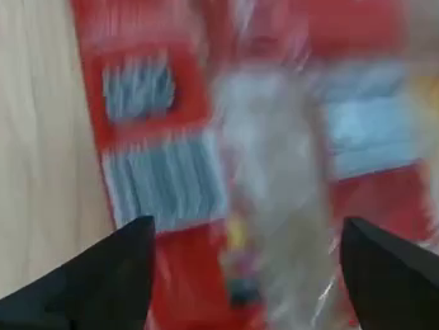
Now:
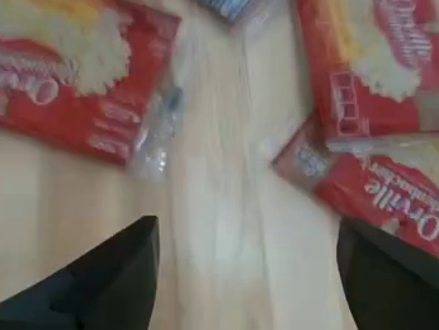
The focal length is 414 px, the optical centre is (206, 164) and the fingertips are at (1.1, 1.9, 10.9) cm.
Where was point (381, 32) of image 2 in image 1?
out of view
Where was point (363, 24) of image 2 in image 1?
out of view
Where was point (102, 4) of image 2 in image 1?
out of view
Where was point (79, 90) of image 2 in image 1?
out of view
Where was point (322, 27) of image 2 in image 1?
out of view
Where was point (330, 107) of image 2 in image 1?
[227, 12]
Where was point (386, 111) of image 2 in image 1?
[337, 14]
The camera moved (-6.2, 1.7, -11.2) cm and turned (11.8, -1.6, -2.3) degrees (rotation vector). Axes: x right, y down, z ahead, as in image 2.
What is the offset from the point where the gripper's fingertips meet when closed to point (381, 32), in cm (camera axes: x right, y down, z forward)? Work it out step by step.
Match in image 1: out of view, so can't triangulate
Depth by eye ≈ 27.2 cm
Right of the camera = (x - centre x) * depth / focal length = (381 - 206) * 27.2 / 414 = 11.5 cm
Down from the camera = (y - centre y) * depth / focal length = (32 - 164) * 27.2 / 414 = -8.7 cm
Offset = (right, down, depth) - fingertips = (11.5, -8.7, 27.2) - (1.1, 1.9, 10.9) = (10.4, -10.6, 16.3) cm
Would the fingertips close on that exact spot? no
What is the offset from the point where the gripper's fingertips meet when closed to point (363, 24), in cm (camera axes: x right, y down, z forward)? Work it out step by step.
Match in image 1: out of view, so can't triangulate
Depth by eye ≈ 27.2 cm
Right of the camera = (x - centre x) * depth / focal length = (363 - 206) * 27.2 / 414 = 10.3 cm
Down from the camera = (y - centre y) * depth / focal length = (24 - 164) * 27.2 / 414 = -9.2 cm
Offset = (right, down, depth) - fingertips = (10.3, -9.2, 27.2) - (1.1, 1.9, 10.9) = (9.2, -11.1, 16.3) cm
Would the fingertips close on that exact spot? no
